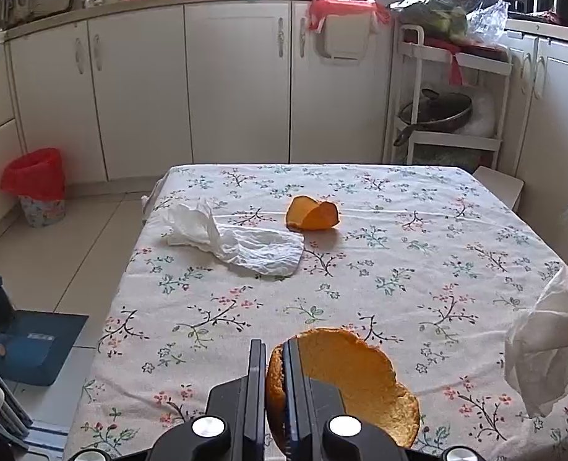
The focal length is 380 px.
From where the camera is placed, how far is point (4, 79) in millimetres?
1116

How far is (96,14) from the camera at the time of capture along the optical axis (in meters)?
1.09

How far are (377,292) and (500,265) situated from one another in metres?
0.16

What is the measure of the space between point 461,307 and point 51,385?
0.80 m

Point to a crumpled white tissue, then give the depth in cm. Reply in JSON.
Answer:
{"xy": [233, 240], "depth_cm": 38.6}

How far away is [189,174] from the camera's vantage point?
55.2 centimetres

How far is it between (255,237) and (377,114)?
1.12 meters

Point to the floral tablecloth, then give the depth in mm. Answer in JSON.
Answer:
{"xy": [425, 286], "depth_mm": 343}

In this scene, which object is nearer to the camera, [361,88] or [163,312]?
[163,312]

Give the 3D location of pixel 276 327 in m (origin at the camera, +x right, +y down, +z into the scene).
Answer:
(-0.006, 0.076, 0.295)

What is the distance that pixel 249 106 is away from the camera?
1332mm

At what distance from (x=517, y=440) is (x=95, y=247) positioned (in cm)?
124.3

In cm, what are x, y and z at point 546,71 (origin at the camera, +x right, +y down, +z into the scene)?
(79.4, -49.3, 88.0)

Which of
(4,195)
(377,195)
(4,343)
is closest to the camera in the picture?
(377,195)

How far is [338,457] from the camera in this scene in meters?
0.07

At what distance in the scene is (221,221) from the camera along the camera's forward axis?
437 mm

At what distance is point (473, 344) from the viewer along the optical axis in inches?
10.79

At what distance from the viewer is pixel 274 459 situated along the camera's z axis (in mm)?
192

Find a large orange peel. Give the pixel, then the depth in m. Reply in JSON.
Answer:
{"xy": [351, 379], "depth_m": 0.133}

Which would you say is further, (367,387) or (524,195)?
(524,195)
